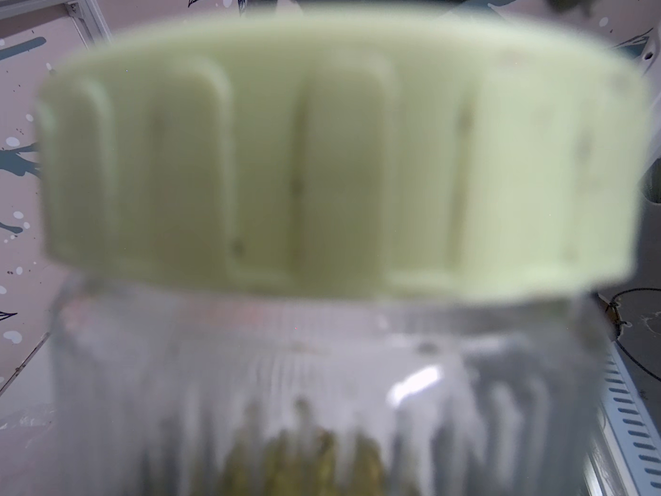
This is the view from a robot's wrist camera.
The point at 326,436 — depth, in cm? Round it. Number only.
13
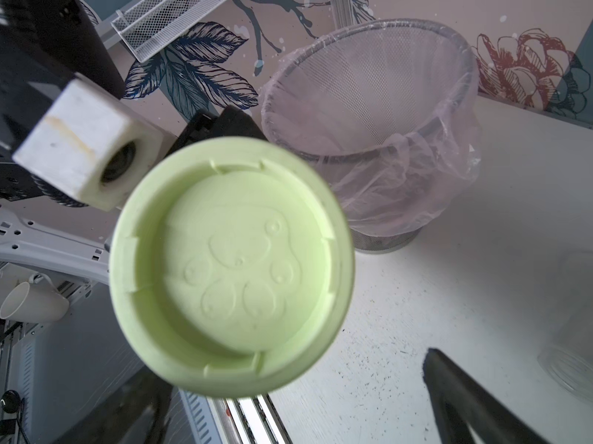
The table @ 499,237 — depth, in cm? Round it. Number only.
41
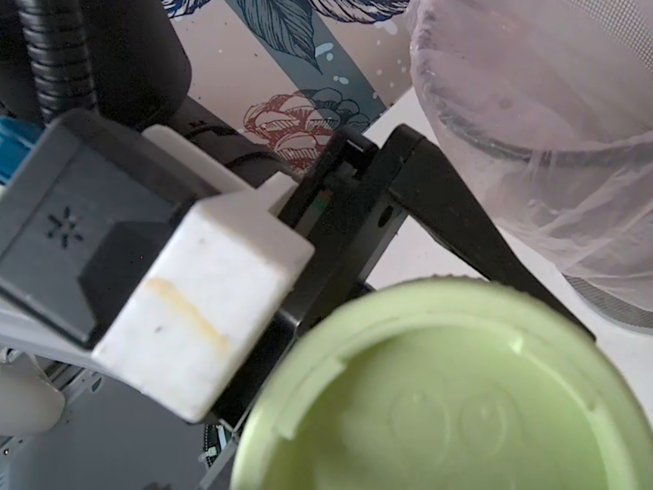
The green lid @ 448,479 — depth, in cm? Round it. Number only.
10
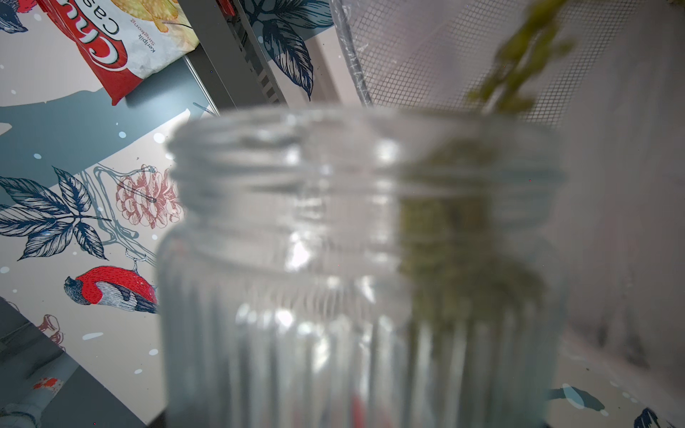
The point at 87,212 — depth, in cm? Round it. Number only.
44
